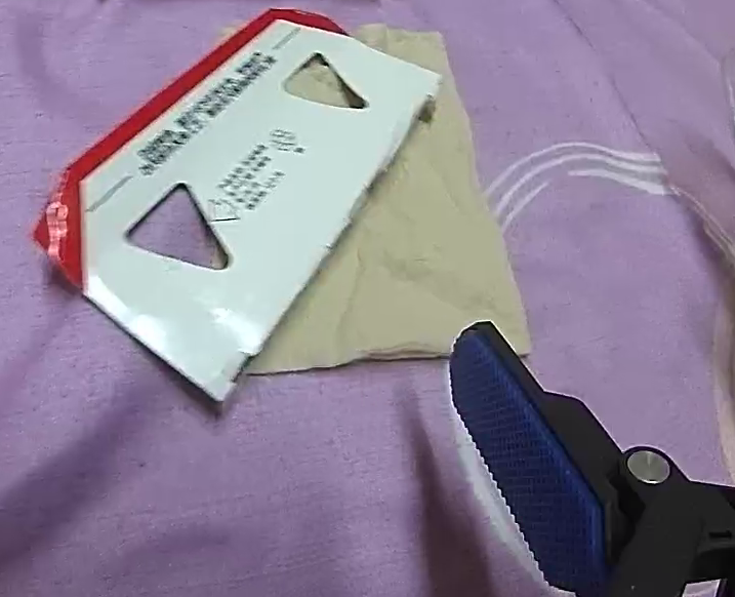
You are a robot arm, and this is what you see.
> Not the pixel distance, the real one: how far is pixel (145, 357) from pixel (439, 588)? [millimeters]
Roughly 86 millimeters in a straight line.
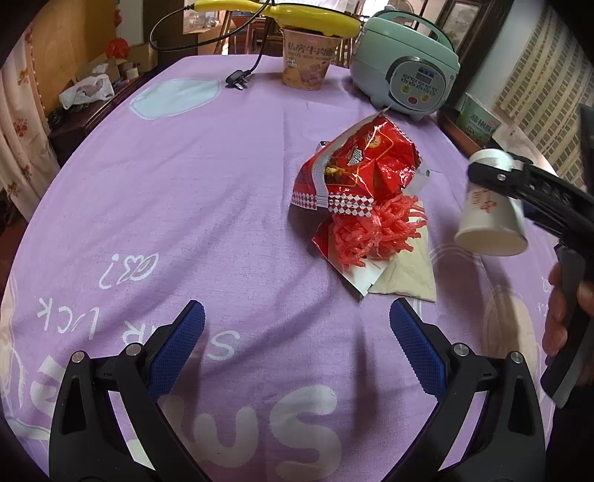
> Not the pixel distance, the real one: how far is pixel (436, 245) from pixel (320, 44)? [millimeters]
Roughly 350 millimeters in a straight line.
